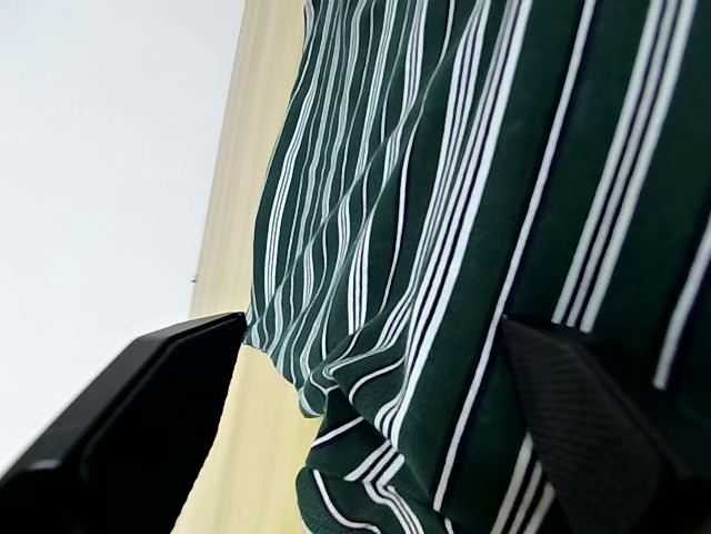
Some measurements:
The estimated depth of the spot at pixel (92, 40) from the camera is 57.3 cm.
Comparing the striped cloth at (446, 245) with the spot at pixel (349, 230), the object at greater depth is the spot at pixel (349, 230).
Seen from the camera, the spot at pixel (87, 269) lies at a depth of 62.1 cm.
